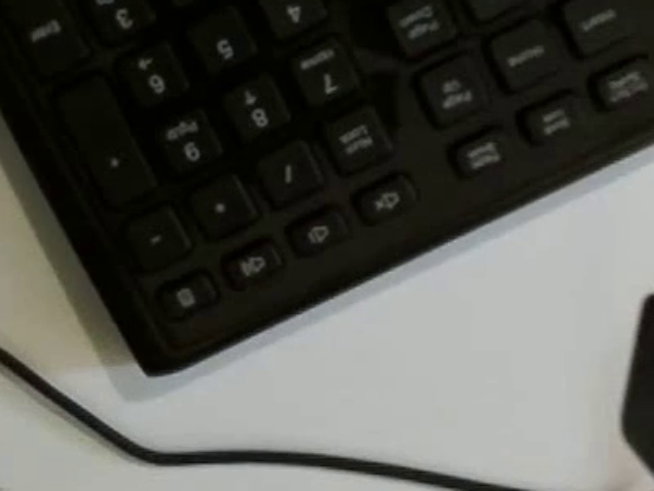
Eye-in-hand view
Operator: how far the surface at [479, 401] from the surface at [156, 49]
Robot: Just about 14.4 cm.
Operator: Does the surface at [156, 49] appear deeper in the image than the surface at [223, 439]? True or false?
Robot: False
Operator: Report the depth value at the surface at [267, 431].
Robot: 35.8 cm or so.
